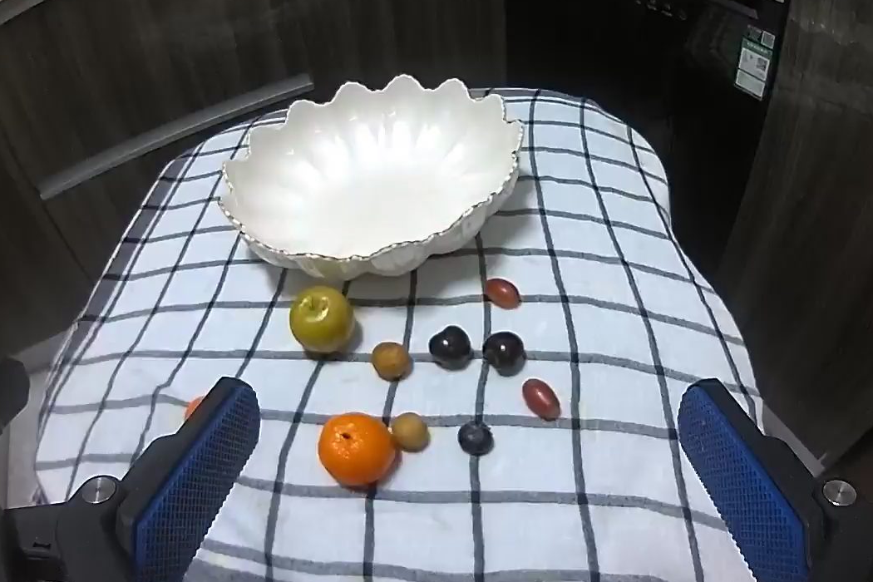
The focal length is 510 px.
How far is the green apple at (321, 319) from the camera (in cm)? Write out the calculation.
Actual size: about 5.1 cm
Endpoints: (313, 286), (330, 355)
Size in pixels = sqrt((330 - 313)^2 + (355 - 286)^2) = 71 px
Distance from the camera = focal length * actual size / size in pixels = 510 * 5.1 / 71 = 36.6 cm
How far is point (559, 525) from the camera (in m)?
0.250
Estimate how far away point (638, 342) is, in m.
0.342
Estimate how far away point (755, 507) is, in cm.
6.9
